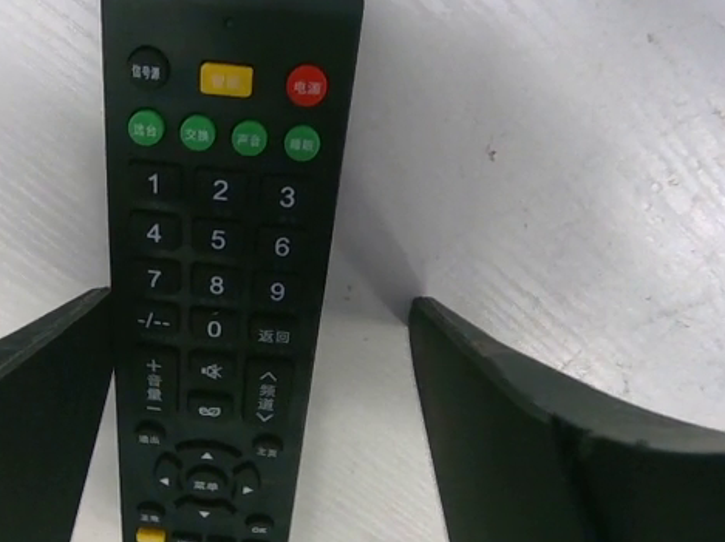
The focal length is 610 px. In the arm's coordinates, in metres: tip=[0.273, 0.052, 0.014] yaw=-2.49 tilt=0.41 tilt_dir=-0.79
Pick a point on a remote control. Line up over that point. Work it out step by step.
Remote control: at (221, 277)
Where the gripper would land: (262, 306)
Offset right in the picture ≈ -0.007 m
Offset up in the picture ≈ 0.015 m
Picture right, in the arm's axes = (cos(yaw), sin(yaw)) = (cos(-2.49), sin(-2.49)) = (-0.795, -0.606)
Picture up, in the arm's axes = (-sin(yaw), cos(yaw)) = (0.606, -0.795)
Move = offset right × picture right + offset up × picture up = -0.007 × (-0.795, -0.606) + 0.015 × (0.606, -0.795) = (0.015, -0.008) m
New position = tip + move = (0.273, 0.052) + (0.015, -0.008) = (0.288, 0.044) m
Distance to move = √(0.015² + (-0.008)²) = 0.017 m
Lined up before moving (within 0.02 m)? 0.017 < 0.02, so yes
